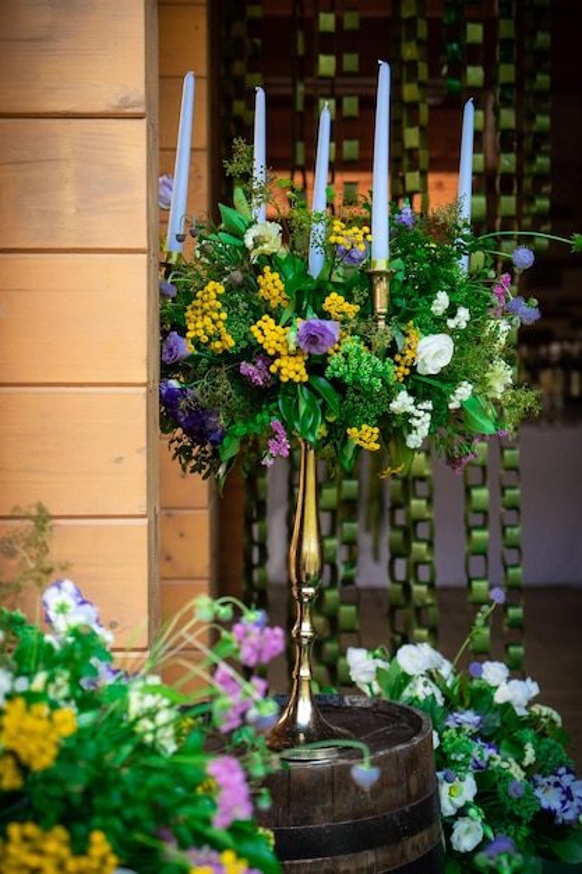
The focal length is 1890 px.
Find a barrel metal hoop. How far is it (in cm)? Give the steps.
Position in the image: (356, 832)
Endpoints: (275, 850), (438, 814)
Apparent size = √((438 − 275)² + (850 − 814)²) = 167 px
Real size ≈ 34.0 cm
Depth = focal length × real size / apparent size = 1890 × 34.0 / 167 = 384.8 cm
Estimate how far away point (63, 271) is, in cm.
405.5
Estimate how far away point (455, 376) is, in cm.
408.7
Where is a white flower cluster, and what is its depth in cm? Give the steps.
Position in the image: (152, 715)
Endpoints: (140, 682), (168, 753)
Apparent size = √((168 − 140)² + (753 − 682)²) = 76 px
Real size ≈ 12.4 cm
Depth = focal length × real size / apparent size = 1890 × 12.4 / 76 = 308.4 cm
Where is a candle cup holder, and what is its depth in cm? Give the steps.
Position in the image: (380, 289)
Endpoints: (380, 261), (381, 327)
Apparent size = √((381 − 380)² + (327 − 261)²) = 66 px
Real size ≈ 13.8 cm
Depth = focal length × real size / apparent size = 1890 × 13.8 / 66 = 395.2 cm
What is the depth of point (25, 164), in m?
4.03
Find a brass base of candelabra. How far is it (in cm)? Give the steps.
Position in the image: (303, 633)
Endpoints: (303, 756), (306, 443)
Apparent size = √((306 − 303)² + (756 − 443)²) = 313 px
Real size ≈ 68.9 cm
Depth = focal length × real size / apparent size = 1890 × 68.9 / 313 = 416.0 cm
